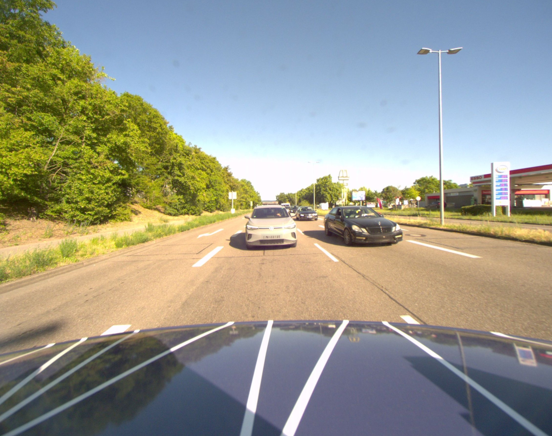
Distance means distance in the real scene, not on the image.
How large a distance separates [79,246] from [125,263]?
2.19m

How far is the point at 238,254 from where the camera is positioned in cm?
799

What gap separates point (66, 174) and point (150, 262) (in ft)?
38.9

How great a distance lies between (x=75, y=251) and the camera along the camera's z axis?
693 cm

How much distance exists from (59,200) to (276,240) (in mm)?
12627

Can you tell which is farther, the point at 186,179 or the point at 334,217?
the point at 186,179

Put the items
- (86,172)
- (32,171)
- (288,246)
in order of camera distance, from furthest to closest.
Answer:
(86,172), (32,171), (288,246)

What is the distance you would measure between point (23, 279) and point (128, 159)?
37.1ft

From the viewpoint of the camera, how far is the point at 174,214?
958 inches

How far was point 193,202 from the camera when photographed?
28.5 metres

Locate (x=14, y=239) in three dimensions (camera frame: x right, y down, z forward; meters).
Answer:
(-10.61, 0.87, 8.82)

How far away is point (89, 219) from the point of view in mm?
12456

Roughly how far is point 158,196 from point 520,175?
155ft

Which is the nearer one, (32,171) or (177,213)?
(32,171)

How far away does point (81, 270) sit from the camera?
6.27m

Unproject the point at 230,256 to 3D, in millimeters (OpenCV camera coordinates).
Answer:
(-1599, 1319, 7693)

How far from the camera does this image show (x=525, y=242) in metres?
8.39

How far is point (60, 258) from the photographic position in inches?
246

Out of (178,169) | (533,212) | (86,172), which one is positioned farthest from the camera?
(533,212)

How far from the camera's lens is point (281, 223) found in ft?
27.4

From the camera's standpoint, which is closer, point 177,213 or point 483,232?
point 483,232

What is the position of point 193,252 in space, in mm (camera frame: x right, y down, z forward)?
(-3222, 1333, 8677)

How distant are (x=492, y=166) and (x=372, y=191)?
48602 millimetres
